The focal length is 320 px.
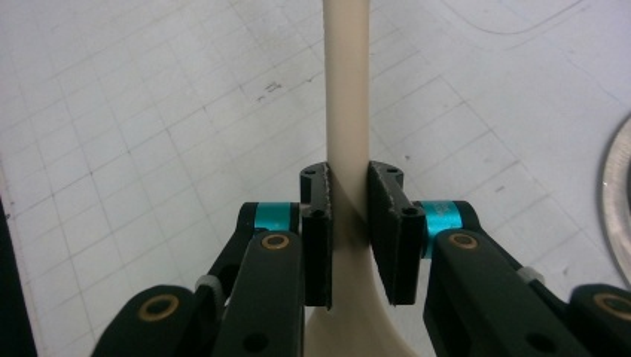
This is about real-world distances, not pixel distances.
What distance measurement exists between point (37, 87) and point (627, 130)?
327mm

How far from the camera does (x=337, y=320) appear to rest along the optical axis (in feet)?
0.30

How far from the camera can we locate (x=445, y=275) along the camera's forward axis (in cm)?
6.3

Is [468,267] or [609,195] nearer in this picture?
[468,267]

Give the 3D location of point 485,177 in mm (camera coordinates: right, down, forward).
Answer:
(80, 0, 151)

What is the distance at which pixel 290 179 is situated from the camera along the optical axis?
0.532ft

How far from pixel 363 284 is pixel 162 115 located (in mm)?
151

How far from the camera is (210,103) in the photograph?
0.601 feet

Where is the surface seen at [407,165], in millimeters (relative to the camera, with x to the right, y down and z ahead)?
(45, -6, 157)

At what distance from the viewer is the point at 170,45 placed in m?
0.20

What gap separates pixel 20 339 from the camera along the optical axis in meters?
0.15

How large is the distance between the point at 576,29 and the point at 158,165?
0.23 meters

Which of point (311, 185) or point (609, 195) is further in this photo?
point (609, 195)

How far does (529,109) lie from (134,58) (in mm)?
226

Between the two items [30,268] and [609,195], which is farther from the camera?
[30,268]

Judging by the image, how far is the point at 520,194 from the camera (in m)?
0.15

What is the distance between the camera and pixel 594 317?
0.05 meters

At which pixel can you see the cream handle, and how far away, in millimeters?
(346, 89), 93 millimeters
